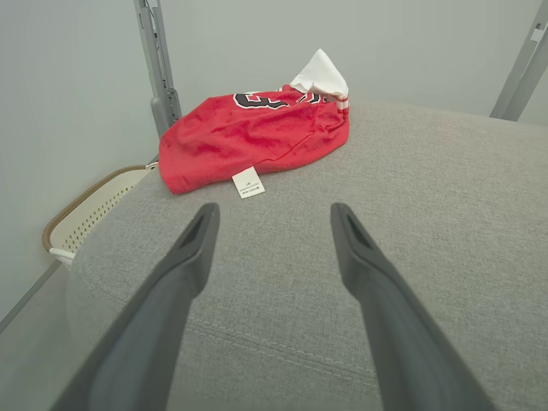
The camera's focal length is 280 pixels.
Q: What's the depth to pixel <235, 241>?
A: 9.7 inches.
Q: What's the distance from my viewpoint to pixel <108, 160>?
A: 26.0 inches.
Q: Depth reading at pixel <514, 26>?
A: 24.6 inches.
